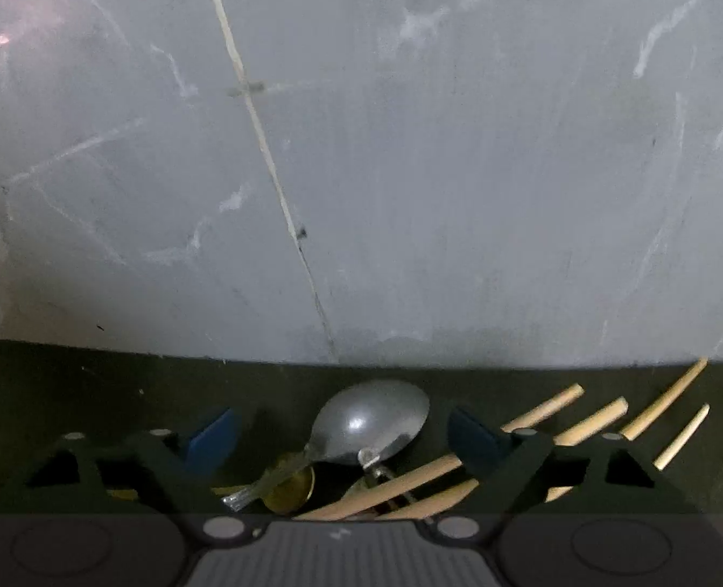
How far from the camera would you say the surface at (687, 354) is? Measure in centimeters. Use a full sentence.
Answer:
The range from the camera to the surface at (687, 354) is 16.5 cm.
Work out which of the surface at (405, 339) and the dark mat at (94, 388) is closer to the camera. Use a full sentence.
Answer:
Comparing the surface at (405, 339) with the dark mat at (94, 388), the nearer to the camera is the surface at (405, 339).
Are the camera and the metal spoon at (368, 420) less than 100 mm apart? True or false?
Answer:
False
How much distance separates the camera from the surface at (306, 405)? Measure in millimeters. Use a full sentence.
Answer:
In camera coordinates, the surface at (306, 405) has a depth of 194 mm.
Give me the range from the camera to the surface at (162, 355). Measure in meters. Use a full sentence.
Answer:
The camera sees the surface at (162, 355) at a depth of 0.232 m.
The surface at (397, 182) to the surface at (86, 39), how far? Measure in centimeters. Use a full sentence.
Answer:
The estimated distance from the surface at (86, 39) to the surface at (397, 182) is 11.6 cm.
